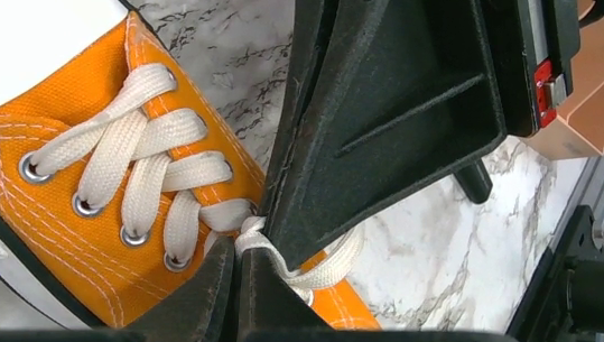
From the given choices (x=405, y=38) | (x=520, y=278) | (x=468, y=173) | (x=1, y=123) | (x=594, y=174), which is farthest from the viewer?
(x=594, y=174)

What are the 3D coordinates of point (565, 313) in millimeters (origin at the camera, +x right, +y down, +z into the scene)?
(227, 124, 432)

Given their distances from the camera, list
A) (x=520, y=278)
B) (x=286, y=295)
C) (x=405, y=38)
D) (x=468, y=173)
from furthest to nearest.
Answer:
1. (x=520, y=278)
2. (x=468, y=173)
3. (x=405, y=38)
4. (x=286, y=295)

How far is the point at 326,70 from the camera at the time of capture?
0.134m

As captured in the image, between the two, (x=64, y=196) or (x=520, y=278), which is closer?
(x=64, y=196)

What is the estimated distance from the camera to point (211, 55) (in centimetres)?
21.8

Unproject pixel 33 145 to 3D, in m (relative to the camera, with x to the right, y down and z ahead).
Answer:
(-0.074, -0.007, 0.127)

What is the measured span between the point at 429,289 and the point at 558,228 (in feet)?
0.735

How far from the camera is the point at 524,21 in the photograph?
0.134 m

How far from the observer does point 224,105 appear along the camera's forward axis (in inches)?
8.69

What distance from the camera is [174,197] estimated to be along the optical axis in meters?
0.146

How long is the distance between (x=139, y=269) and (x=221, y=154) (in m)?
0.044

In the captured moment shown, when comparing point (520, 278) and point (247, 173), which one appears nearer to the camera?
point (247, 173)

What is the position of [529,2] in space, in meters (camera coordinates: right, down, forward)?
(0.060, -0.044, 0.133)

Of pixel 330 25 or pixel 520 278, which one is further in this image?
pixel 520 278

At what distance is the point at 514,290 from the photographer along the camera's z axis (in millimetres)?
401

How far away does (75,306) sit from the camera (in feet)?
0.459

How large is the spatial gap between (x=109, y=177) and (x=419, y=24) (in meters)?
0.100

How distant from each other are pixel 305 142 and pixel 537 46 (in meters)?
0.070

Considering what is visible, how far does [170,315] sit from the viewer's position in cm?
8.3

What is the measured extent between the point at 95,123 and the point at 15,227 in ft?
0.121

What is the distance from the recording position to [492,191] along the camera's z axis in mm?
390

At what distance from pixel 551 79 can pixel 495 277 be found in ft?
0.885
